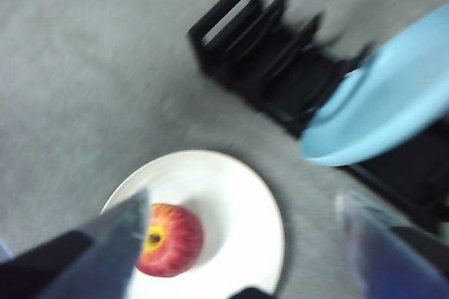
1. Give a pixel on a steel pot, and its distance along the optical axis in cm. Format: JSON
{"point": null, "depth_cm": null}
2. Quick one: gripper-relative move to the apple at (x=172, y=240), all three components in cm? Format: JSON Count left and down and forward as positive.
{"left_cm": 6.7, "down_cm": 13.4, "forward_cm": 14.3}
